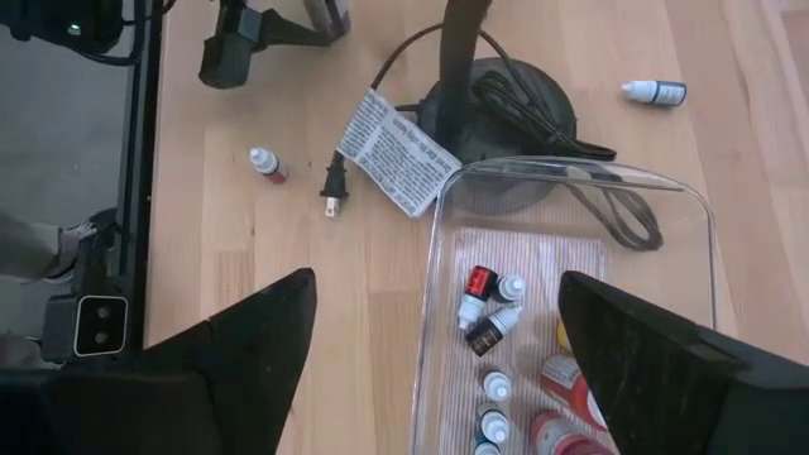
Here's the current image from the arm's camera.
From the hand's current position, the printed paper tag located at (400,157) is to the left.
